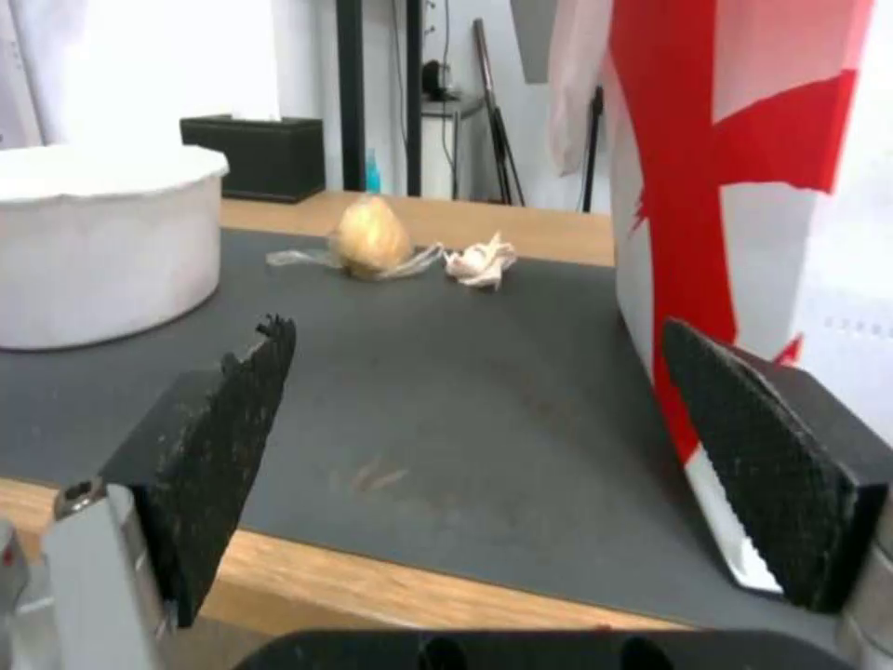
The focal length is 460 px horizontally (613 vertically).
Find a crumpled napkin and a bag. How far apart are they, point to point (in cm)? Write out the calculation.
Crumpled napkin: pixel (479, 261), depth ≈ 49.7 cm
Bag: pixel (743, 139), depth ≈ 19.0 cm
Difference across the image ≈ 9.0 cm
Depth difference = 49.7 − 19.0 = 30.7 cm
Distance = √(difference across the image² + depth difference²) = √(9.0² + 30.7²) = 32.0 cm
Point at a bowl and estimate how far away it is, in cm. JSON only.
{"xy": [101, 242], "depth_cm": 32.8}
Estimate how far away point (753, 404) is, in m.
0.093
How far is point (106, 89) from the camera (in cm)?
89.4
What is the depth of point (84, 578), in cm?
6.1
